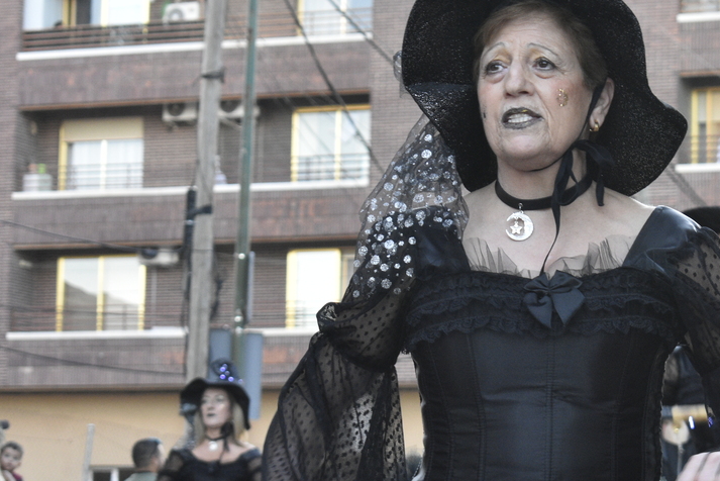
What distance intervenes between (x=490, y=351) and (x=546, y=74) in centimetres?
76

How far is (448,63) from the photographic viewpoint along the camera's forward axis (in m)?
4.42

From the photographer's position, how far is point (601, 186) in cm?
417

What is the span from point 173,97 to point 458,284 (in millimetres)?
29110

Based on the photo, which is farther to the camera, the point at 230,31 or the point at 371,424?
the point at 230,31

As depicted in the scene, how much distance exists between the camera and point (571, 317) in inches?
153

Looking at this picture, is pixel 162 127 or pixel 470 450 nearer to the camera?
pixel 470 450

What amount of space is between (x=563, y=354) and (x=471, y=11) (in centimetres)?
104

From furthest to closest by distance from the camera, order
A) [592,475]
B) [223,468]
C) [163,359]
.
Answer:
1. [163,359]
2. [223,468]
3. [592,475]

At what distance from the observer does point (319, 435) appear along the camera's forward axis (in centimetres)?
415

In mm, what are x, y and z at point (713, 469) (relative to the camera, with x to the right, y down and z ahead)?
(789, 511, 3503)

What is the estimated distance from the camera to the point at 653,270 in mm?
3919

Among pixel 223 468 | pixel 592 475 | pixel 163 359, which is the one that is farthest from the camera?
pixel 163 359

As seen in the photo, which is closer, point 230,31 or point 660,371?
point 660,371

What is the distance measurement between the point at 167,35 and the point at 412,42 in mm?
29894

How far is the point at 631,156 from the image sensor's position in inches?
169

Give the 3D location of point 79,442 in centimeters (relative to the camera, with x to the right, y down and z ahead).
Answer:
(-442, 318, 2533)

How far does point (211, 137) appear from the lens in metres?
20.4

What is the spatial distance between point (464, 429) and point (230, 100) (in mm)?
28604

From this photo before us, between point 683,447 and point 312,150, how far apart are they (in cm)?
2405

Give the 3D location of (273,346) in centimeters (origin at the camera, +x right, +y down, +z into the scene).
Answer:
(-173, 210, 3175)

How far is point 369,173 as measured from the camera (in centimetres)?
3226

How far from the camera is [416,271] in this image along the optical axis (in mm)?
4125
